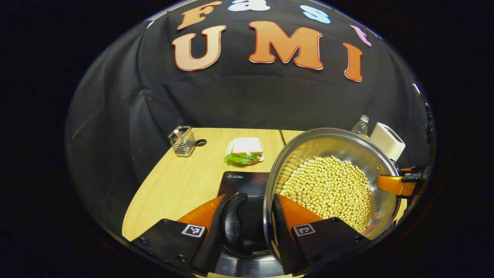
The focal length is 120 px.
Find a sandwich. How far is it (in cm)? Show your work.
Location: (247, 151)
Endpoints: (231, 151), (263, 151)
Size in pixels = 263 − 231 = 32 px
True size ≈ 10.9 cm
Depth = focal length × true size ÷ size in pixels = 120 × 10.9 ÷ 32 = 40.9 cm
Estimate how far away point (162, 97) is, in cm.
50.5
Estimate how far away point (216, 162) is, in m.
0.414
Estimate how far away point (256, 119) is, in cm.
58.0
